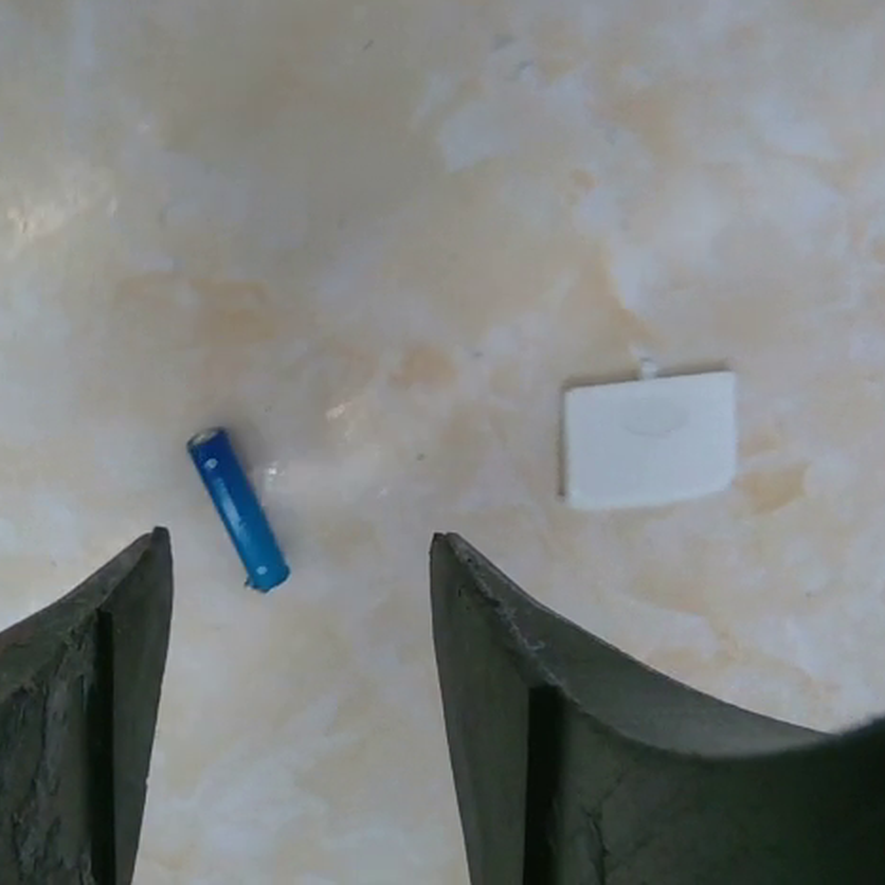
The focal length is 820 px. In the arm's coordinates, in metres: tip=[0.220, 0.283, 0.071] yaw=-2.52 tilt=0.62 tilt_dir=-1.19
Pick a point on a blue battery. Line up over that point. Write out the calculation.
Blue battery: pixel (213, 453)
Spot straight below the gripper: (262, 454)
Gap right in the image ≈ -0.012 m
Gap up in the image ≈ 0.002 m
Image right, in the arm's axes = (cos(yaw), sin(yaw)) = (cos(-2.52), sin(-2.52)) = (-0.813, -0.582)
Image up, in the arm's axes = (-sin(yaw), cos(yaw)) = (0.582, -0.813)
Move = gap right × image right + gap up × image up = -0.012 × (-0.813, -0.582) + 0.002 × (0.582, -0.813) = (0.011, 0.005) m
Goal = tip + move = (0.220, 0.283) + (0.011, 0.005) = (0.231, 0.288) m
Distance to move = √(0.011² + 0.005²) = 0.012 m
Lined up already (within 0.02 m)? 0.012 < 0.02, so yes
